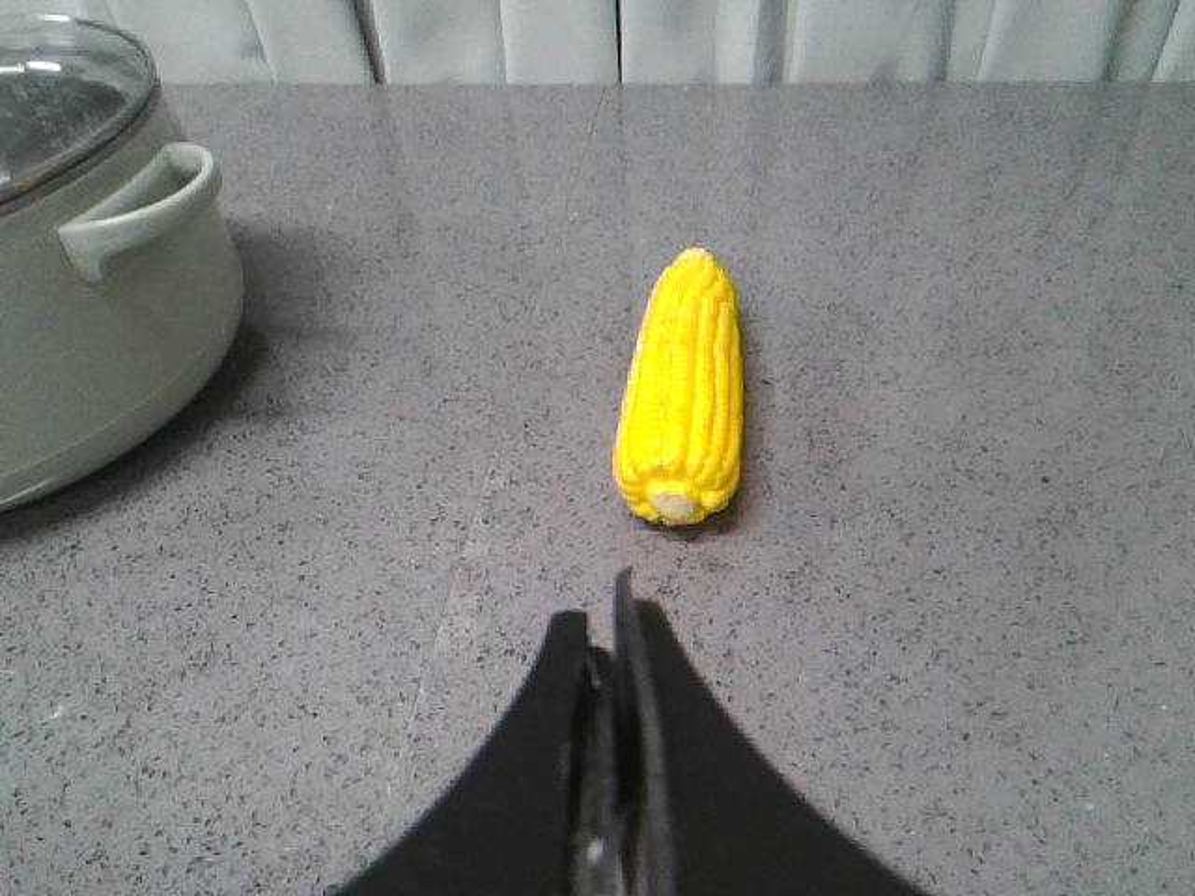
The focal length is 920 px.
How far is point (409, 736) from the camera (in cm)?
31.8
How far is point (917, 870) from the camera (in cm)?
27.7
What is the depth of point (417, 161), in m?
0.637
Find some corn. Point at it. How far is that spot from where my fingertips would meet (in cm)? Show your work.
Where the fingertips would meet: pixel (615, 678), depth ~ 11.7 cm
Corn: pixel (678, 443), depth ~ 35.2 cm
Ahead = object depth - fingertip depth = 35.2 - 11.7 = 23.5 cm
Right of the fingertips ~ 3.0 cm
Down from the fingertips ~ -2.5 cm
Distance = sqrt(ahead**2 + right**2 + down**2) = sqrt(23.5**2 + 3.0**2 + (-2.5)**2) = 23.8 cm
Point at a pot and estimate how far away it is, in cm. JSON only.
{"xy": [122, 288], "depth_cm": 37.2}
